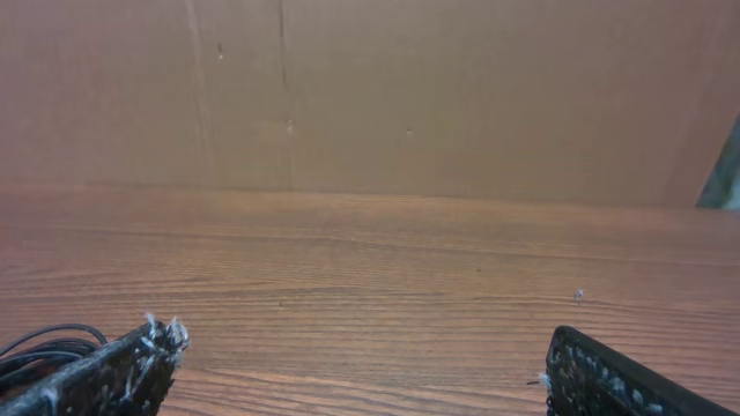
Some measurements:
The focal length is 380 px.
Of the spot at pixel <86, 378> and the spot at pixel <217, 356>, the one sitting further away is the spot at pixel <217, 356>.
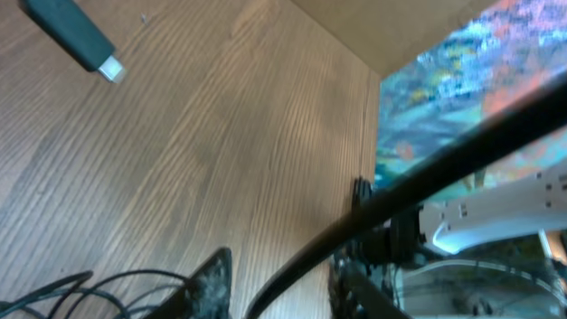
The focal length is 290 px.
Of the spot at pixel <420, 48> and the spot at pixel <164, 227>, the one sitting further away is the spot at pixel <420, 48>.
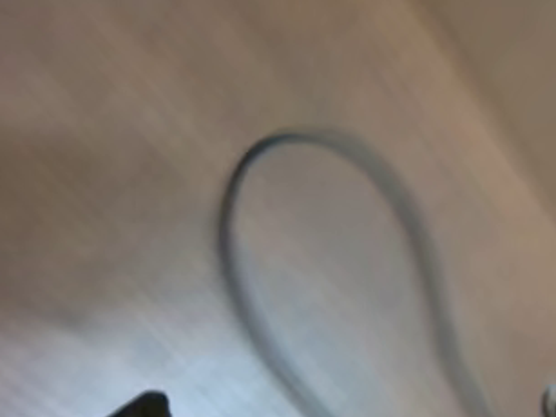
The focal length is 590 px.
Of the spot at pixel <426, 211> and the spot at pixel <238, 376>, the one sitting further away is the spot at pixel <426, 211>.
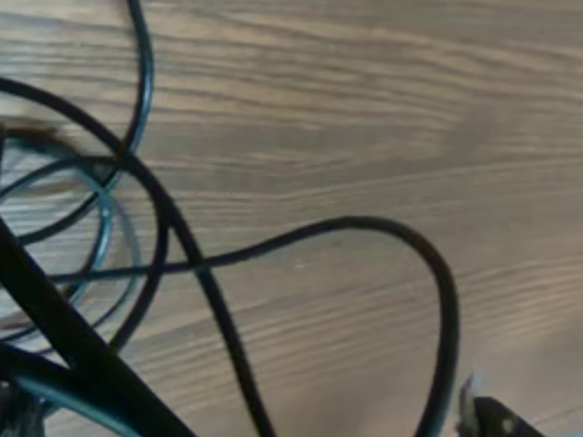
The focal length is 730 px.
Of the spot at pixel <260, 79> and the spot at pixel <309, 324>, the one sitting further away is the spot at pixel <309, 324>.
